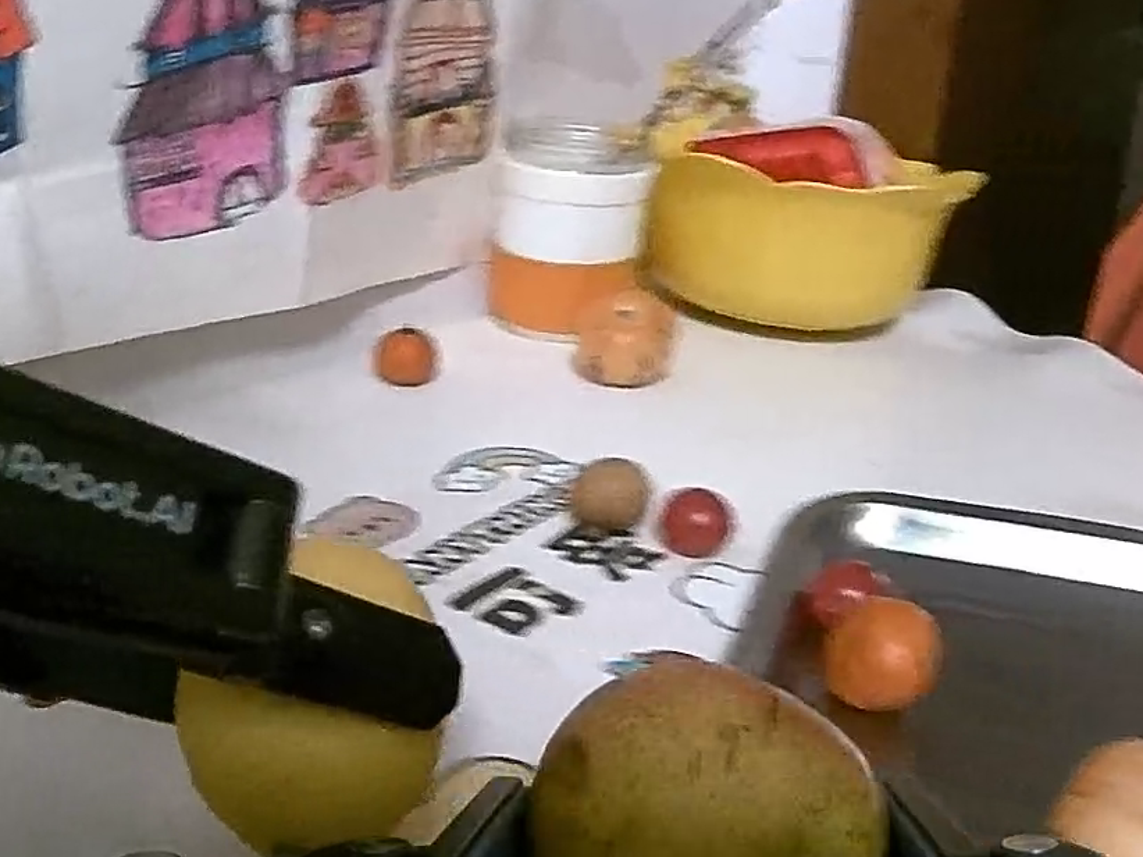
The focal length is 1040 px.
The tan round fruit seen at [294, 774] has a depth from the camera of 161 mm.
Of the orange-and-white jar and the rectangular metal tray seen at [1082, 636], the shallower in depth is the rectangular metal tray.
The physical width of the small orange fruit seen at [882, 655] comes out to 32 mm.
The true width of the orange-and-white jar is 75 mm.
